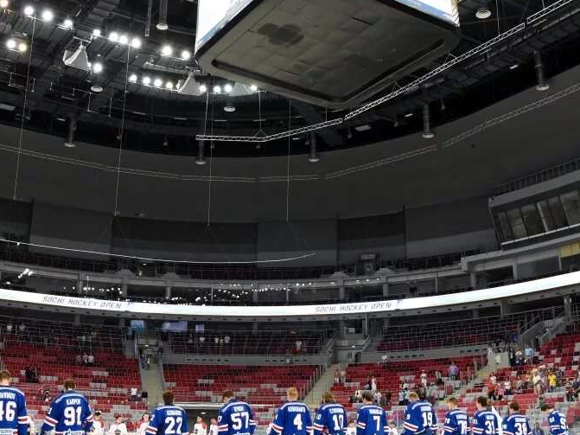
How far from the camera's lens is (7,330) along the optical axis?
126 ft

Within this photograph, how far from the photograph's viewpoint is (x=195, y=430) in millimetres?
20960

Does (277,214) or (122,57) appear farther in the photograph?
(277,214)

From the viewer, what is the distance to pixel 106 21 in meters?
24.9

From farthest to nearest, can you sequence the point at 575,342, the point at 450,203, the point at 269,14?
the point at 450,203, the point at 575,342, the point at 269,14

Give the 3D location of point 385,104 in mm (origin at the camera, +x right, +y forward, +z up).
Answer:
(4272, 32387, 5089)

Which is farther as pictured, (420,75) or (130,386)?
(130,386)

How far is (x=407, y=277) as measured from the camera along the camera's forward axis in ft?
135

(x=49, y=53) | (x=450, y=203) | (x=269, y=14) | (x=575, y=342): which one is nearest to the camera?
(x=269, y=14)

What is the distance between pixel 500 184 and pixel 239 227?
1621 cm

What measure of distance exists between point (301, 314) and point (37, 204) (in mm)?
17240

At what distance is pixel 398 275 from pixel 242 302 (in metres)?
9.63

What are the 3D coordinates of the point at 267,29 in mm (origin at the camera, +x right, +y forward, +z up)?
(-299, 9367, 2473)

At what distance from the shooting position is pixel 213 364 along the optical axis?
4125 centimetres

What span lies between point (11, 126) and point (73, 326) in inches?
503

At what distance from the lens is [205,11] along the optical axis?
10324 millimetres

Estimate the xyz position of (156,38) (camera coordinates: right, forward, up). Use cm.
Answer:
(-494, 2593, 660)

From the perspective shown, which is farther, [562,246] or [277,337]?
[277,337]

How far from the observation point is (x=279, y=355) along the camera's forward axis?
4204 cm

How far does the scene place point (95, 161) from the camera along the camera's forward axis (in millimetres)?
39484

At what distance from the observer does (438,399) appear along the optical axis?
31.7 meters

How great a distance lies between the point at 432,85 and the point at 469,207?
45.2ft

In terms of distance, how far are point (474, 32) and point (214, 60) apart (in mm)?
20603
